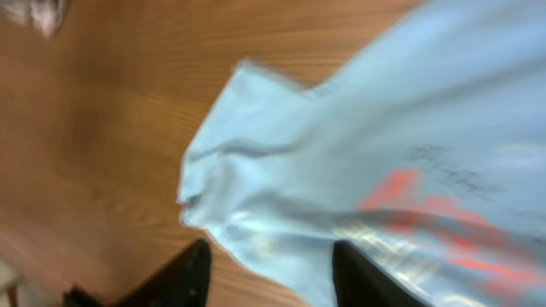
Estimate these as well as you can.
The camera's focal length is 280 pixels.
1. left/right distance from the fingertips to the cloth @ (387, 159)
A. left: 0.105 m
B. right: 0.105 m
B
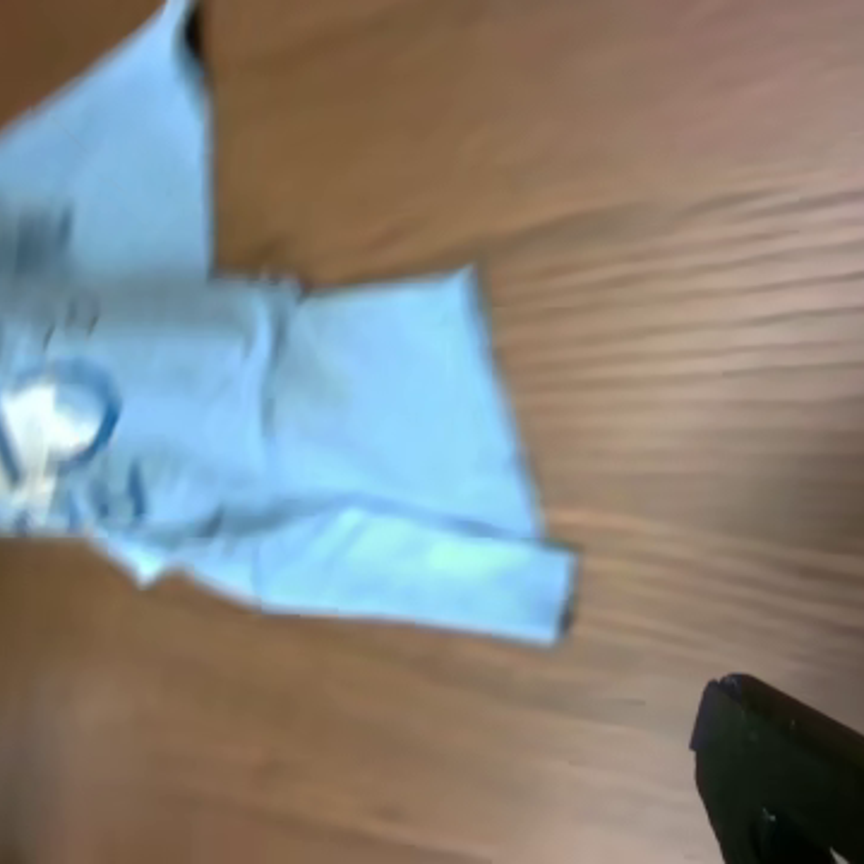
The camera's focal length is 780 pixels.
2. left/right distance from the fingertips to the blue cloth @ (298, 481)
Left: 0.018 m.
